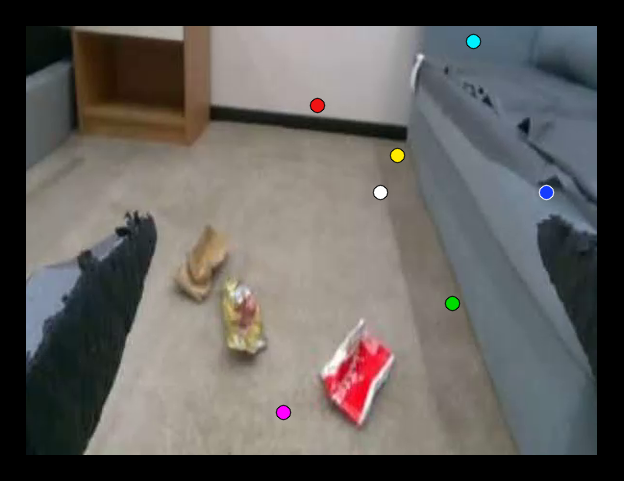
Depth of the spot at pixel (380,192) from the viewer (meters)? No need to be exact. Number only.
1.5
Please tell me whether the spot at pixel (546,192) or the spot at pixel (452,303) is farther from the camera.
spot at pixel (452,303)
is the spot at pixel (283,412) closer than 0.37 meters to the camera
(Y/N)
N
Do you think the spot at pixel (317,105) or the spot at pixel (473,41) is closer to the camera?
spot at pixel (473,41)
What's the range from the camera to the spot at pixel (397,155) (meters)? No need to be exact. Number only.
1.8
